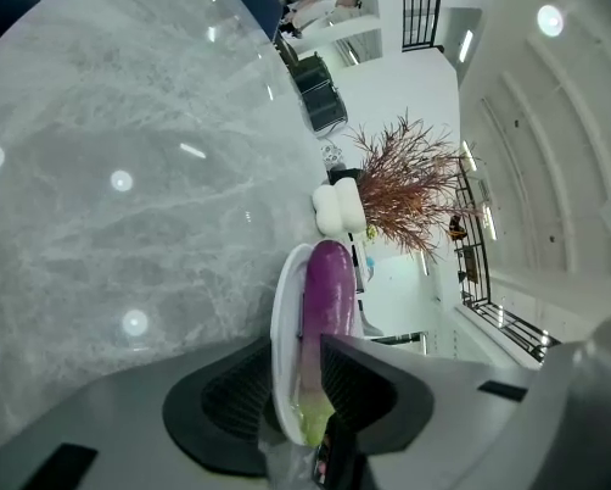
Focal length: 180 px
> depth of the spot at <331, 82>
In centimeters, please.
~252 cm
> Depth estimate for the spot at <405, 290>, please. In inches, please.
~187 in
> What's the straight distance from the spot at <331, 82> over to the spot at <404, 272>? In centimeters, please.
~473 cm
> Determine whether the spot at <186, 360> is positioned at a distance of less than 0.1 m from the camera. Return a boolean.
True
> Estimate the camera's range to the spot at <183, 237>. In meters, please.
~0.08 m
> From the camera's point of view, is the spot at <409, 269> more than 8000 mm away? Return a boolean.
False
